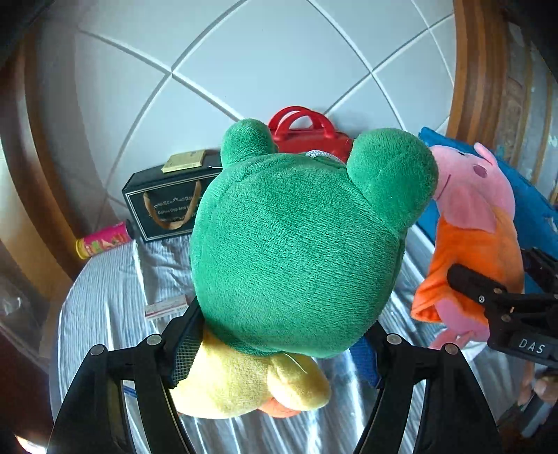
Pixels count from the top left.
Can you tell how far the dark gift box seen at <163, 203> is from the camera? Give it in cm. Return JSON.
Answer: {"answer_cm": 46.8}
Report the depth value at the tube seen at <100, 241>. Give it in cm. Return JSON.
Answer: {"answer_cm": 47.2}
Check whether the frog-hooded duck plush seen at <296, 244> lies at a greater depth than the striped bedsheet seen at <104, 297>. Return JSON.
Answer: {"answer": false}
